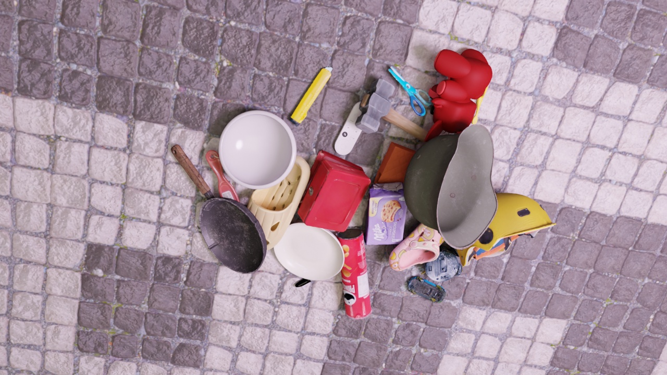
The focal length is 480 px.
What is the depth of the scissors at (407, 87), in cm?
108.7
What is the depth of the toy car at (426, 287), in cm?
128.2
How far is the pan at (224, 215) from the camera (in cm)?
113.0
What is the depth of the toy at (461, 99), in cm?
107.2
